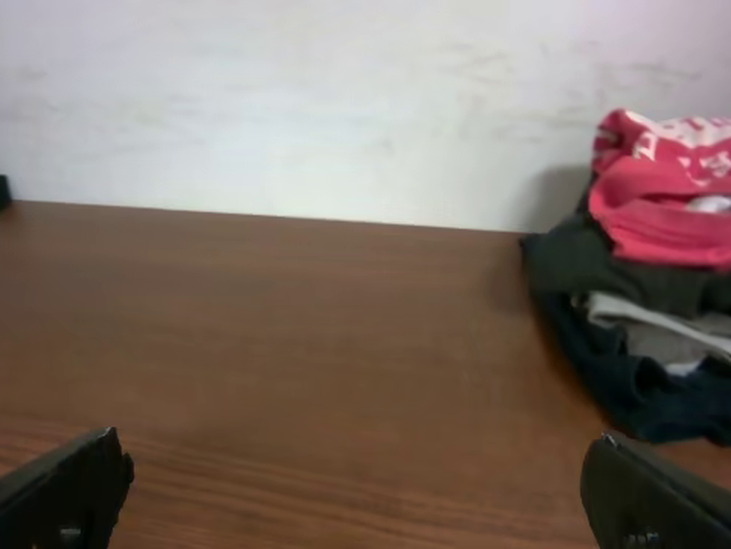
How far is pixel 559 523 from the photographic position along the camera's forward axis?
27.0 cm

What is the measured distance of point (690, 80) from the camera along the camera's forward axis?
1.650 ft

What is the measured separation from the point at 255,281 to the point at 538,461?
31.1 cm

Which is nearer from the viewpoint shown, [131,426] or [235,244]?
[131,426]

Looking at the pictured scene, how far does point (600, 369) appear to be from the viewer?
0.34 meters

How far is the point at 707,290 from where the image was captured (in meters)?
0.34

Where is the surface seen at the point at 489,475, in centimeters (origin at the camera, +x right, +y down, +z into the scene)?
(7.4, 12.0, 29.7)

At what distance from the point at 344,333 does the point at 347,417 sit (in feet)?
0.32

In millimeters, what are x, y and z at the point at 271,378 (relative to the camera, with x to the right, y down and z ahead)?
(-71, 79, 371)

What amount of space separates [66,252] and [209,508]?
40.9cm

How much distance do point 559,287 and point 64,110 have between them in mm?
631

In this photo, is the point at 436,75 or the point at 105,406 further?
the point at 436,75

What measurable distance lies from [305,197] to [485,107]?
24.2 centimetres

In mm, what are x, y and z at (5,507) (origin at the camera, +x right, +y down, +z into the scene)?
(-47, 30, 62)

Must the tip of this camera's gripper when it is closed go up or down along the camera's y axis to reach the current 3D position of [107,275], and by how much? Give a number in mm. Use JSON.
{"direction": "up", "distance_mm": 34}

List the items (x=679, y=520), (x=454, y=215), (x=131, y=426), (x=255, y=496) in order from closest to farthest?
(x=679, y=520) → (x=255, y=496) → (x=131, y=426) → (x=454, y=215)

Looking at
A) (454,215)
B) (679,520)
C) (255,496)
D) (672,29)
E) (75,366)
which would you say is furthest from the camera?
(454,215)

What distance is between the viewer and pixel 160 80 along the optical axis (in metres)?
0.59

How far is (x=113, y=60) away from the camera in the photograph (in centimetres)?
58.3

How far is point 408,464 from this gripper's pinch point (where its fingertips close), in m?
0.23

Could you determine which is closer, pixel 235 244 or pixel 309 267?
pixel 309 267

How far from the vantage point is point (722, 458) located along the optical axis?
30.9 cm

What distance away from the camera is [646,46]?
0.49m

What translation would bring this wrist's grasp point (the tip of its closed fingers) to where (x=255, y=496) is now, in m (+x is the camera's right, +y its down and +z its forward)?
(-0.061, 0.093, 0.187)

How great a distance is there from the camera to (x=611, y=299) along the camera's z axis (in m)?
0.36

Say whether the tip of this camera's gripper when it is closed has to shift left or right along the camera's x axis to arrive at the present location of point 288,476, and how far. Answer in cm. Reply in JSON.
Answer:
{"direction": "left", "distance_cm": 4.3}

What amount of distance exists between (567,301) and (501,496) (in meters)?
0.17
